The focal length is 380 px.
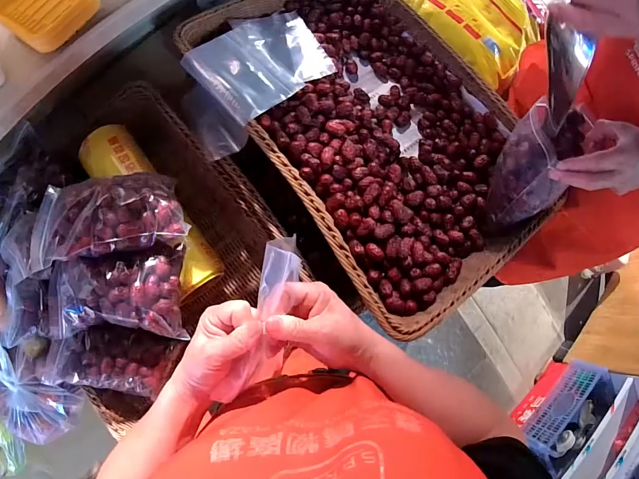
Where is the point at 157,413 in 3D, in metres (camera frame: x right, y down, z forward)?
(-0.150, 0.168, 0.311)

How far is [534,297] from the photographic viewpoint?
1398 millimetres

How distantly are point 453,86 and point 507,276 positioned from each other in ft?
1.31

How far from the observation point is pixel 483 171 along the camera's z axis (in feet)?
1.86

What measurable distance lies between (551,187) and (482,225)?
6.12 inches

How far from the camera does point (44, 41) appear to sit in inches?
14.16

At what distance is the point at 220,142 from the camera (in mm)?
559

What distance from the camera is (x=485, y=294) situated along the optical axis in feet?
4.42

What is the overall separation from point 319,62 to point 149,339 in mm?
491

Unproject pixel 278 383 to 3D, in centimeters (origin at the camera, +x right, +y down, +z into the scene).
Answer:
(-3.9, 14.8, 36.8)

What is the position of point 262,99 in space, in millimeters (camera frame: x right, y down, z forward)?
(-74, -201, 510)

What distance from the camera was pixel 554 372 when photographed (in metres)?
1.26

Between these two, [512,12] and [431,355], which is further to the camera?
[431,355]

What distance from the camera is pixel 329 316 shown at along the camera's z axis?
13.14 inches

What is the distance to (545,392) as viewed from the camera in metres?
1.21

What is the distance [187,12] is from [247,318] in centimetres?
71.3

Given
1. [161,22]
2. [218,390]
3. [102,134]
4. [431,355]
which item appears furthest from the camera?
[431,355]

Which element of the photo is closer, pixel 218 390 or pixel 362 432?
pixel 362 432

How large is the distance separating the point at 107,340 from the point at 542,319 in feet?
5.13

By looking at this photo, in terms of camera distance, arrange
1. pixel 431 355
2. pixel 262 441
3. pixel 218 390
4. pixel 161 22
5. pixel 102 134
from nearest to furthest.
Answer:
pixel 262 441 → pixel 218 390 → pixel 102 134 → pixel 161 22 → pixel 431 355

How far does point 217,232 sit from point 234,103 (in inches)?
8.54

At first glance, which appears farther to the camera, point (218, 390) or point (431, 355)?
point (431, 355)

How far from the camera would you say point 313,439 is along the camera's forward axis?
0.26 metres
